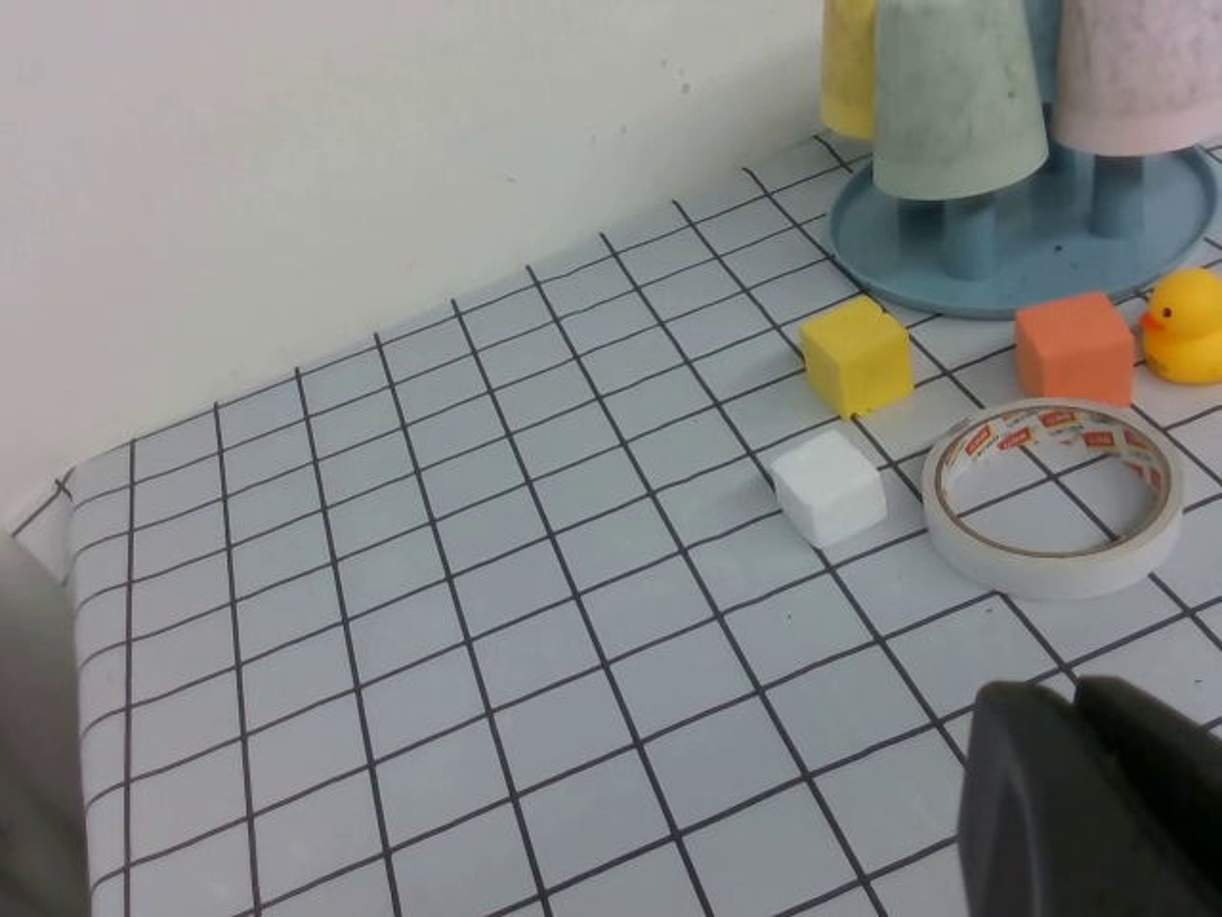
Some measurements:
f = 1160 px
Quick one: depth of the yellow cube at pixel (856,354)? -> 49.1 cm
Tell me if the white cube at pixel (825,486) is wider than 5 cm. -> Nope
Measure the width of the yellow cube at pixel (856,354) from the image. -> 5.0 cm
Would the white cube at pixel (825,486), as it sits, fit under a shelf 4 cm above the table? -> Yep
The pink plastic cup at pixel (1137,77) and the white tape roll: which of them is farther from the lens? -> The pink plastic cup
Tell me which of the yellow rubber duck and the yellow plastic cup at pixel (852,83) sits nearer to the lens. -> The yellow rubber duck
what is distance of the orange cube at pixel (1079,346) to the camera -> 45.9 cm
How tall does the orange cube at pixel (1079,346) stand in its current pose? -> 3.5 cm
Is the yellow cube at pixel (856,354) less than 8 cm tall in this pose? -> Yep
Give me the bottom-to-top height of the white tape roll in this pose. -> 1.8 cm
